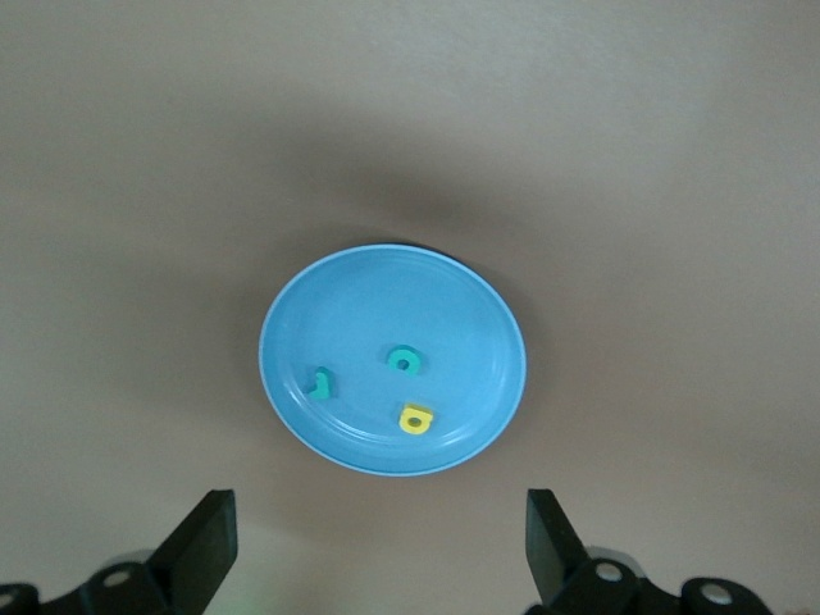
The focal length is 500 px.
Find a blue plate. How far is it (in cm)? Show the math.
Position in the image: (393, 358)
Edges: (259, 360), (524, 360)
Apparent span = 524 - 259 = 265 px
Physical span: about 19.7 cm
Distance from the camera = focal length * physical span / apparent span = 500 * 19.7 / 265 = 37.2 cm
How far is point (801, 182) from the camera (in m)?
0.327
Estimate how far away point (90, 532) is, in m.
0.496
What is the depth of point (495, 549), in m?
0.477
